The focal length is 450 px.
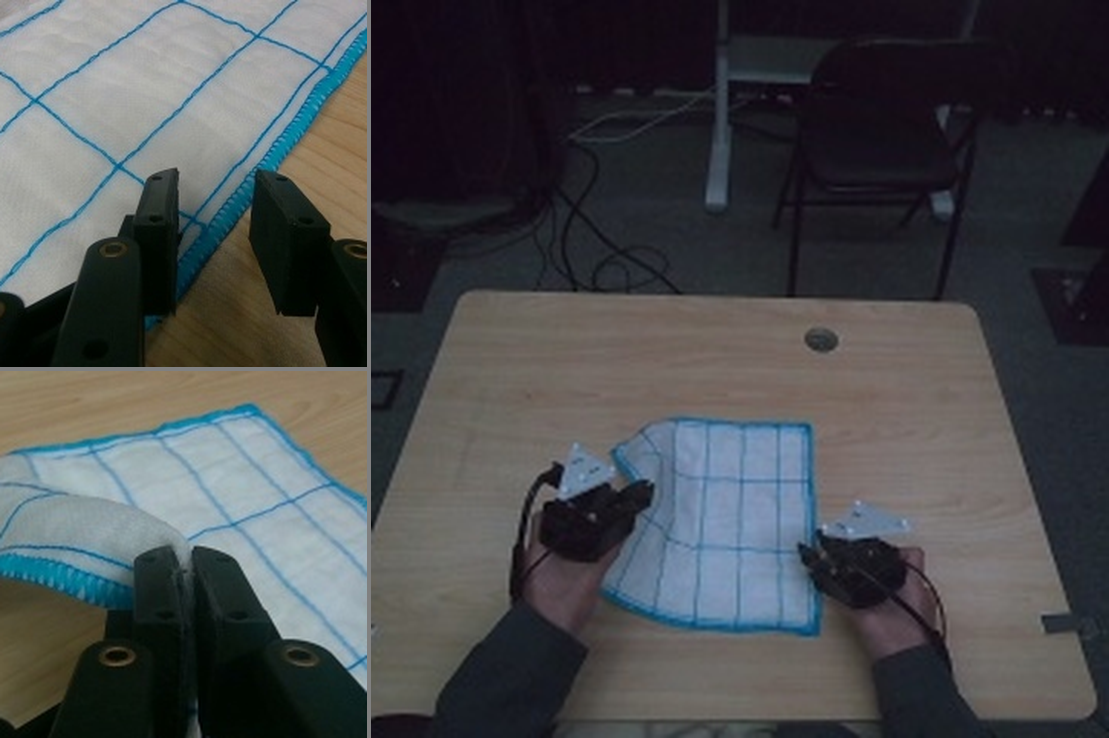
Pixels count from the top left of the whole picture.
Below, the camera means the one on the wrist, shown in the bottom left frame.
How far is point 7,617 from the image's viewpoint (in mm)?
182

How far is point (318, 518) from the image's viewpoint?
270 mm

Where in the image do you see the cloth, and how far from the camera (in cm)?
[44, 530], 13.3 cm

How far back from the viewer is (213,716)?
0.081 m

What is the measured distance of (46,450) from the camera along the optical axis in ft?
0.826

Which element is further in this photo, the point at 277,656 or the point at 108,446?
the point at 108,446

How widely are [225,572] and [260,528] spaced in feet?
0.522

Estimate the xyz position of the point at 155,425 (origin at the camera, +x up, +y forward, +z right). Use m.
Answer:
(0.084, 0.295, -0.019)

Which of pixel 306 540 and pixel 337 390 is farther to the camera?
pixel 337 390

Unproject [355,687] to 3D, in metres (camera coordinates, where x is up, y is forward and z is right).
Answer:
(-0.019, 0.066, 0.025)

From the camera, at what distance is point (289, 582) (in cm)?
23.0

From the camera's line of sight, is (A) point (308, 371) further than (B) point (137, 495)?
Yes

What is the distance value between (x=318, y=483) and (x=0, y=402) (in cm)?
20.6

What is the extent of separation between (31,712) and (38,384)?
22.5cm

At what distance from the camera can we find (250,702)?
0.265ft

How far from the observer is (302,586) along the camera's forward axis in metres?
0.230

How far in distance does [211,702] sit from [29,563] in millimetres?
73

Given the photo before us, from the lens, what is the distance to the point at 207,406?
324 mm
